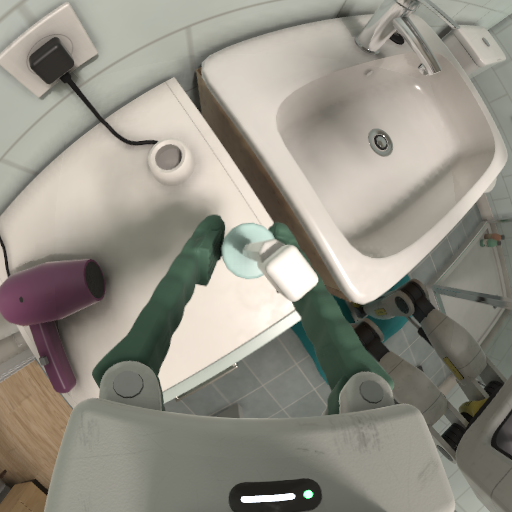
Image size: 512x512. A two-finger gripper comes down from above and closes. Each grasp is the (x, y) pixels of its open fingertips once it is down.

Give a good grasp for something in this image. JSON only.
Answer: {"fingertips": [[148, 180], [198, 149]]}

